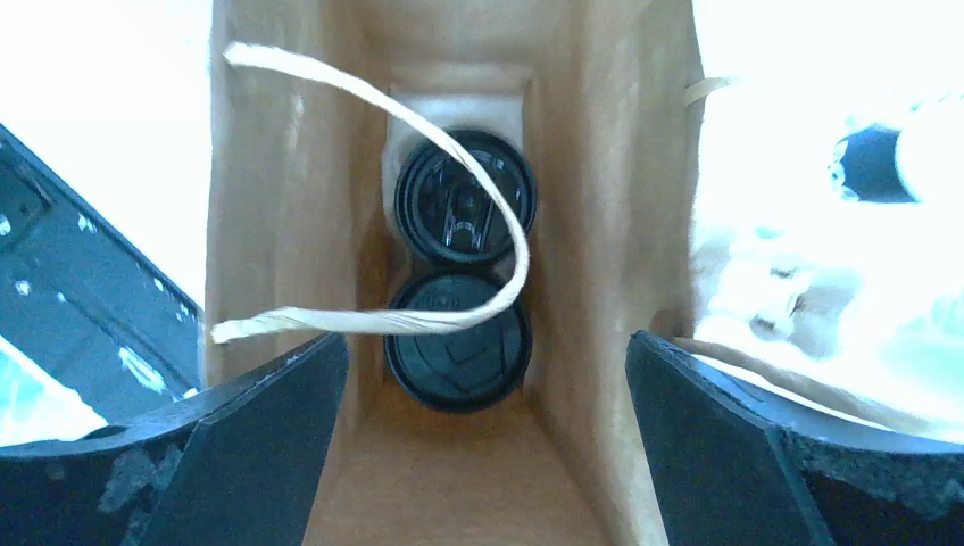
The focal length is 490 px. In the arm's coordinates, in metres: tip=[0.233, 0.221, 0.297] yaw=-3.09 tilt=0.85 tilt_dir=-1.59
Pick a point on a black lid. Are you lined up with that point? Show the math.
Black lid: at (459, 370)
Spot straight below the gripper: (470, 304)
Gap right in the picture ≈ -0.007 m
Gap up in the picture ≈ -0.037 m
Picture right, in the arm's axes = (cos(yaw), sin(yaw)) = (cos(-3.09), sin(-3.09)) = (-0.999, -0.052)
Picture up, in the arm's axes = (-sin(yaw), cos(yaw)) = (0.052, -0.999)
Move = gap right × picture right + gap up × picture up = -0.007 × (-0.999, -0.052) + (-0.037) × (0.052, -0.999) = (0.005, 0.037) m
Goal = tip + move = (0.233, 0.221) + (0.005, 0.037) = (0.238, 0.258) m
Distance to move = √(0.005² + 0.037²) = 0.037 m
Lined up (within 0.02 m)? 0.037 ≥ 0.02, so no
